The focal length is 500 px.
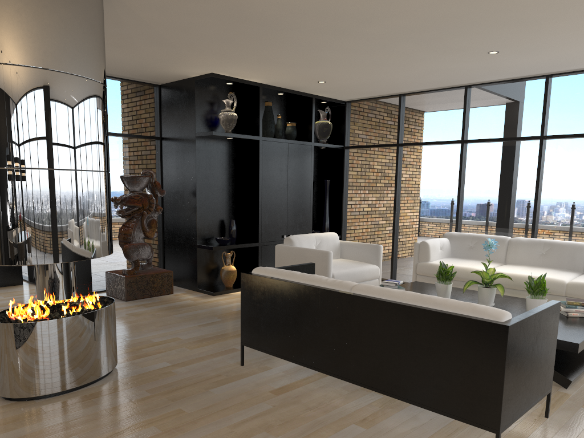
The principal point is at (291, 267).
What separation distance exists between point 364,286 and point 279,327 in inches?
30.6

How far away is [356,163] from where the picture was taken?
7.91 m

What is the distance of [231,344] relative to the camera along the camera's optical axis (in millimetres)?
4501

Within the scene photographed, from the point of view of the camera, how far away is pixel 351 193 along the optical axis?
803cm

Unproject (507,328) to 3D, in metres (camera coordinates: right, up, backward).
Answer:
(1.06, -0.30, -2.47)

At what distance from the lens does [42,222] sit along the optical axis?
10.3 feet

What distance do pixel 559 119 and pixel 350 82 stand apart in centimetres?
252

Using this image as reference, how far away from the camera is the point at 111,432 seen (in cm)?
287

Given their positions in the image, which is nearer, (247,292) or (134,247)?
(247,292)

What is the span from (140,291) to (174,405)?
10.5 ft

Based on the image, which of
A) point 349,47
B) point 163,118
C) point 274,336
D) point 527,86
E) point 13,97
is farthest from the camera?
point 163,118

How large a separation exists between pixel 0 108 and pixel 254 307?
2065mm

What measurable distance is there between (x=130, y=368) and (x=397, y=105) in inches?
212

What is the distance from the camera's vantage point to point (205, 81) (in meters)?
6.31

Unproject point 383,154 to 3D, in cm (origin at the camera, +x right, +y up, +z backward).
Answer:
(137, 169, -754)

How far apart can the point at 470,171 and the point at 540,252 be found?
1.46 meters

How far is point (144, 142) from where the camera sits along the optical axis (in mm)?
6812

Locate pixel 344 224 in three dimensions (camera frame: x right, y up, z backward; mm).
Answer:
(848, 696, -8177)

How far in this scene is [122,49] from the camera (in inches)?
199

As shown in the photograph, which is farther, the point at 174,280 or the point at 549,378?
the point at 174,280

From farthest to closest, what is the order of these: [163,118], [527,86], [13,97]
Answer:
[163,118] → [527,86] → [13,97]

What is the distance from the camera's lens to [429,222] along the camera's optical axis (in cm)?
713

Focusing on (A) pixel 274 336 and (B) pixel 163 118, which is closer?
(A) pixel 274 336
